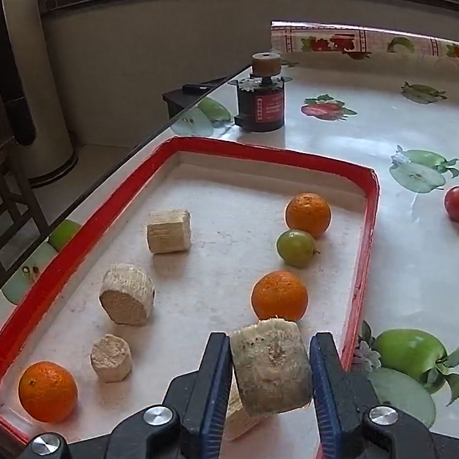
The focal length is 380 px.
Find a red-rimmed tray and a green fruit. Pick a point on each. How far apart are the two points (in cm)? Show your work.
Red-rimmed tray: pixel (365, 236), depth ≈ 28.3 cm
Green fruit: pixel (296, 248), depth ≈ 26.5 cm
Offset across the image ≈ 5.5 cm
Depth offset = 28.3 - 26.5 = 1.8 cm
Straight-line distance = √(offset across the image² + depth offset²) = √(5.5² + 1.8²) = 5.8 cm
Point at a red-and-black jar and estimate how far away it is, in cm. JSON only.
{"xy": [262, 98], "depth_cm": 41.5}
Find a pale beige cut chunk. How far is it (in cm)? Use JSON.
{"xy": [271, 371], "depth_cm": 10.8}
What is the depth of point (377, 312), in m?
0.249
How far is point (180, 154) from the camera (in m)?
0.372
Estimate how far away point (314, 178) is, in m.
0.347
